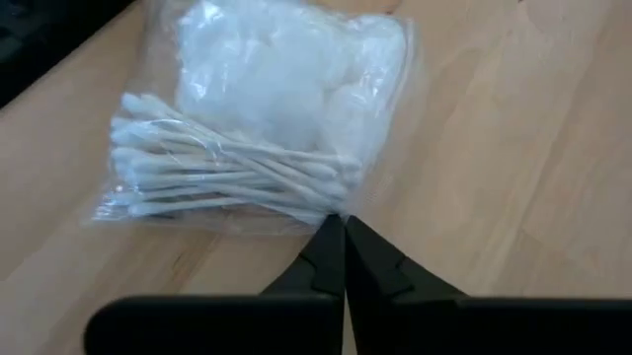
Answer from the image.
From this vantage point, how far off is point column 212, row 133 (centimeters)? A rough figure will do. about 12 cm
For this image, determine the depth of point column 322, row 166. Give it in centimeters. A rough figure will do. about 12 cm
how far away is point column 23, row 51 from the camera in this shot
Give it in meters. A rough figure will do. about 0.12 m
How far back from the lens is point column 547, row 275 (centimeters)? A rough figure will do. about 12 cm
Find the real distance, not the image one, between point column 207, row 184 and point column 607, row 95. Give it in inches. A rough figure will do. about 8 in
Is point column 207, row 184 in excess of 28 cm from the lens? nope
